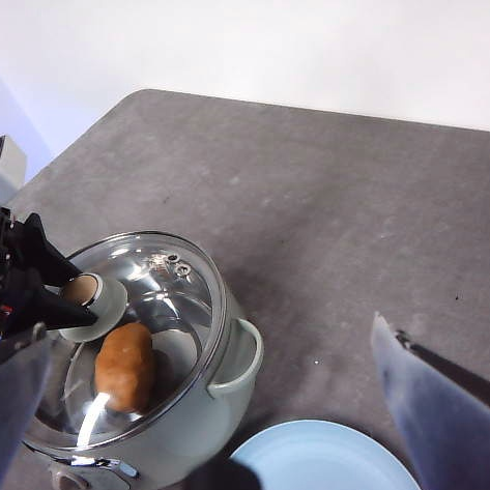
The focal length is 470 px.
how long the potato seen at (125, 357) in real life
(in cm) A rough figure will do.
9

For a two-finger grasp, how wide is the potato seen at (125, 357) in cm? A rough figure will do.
6

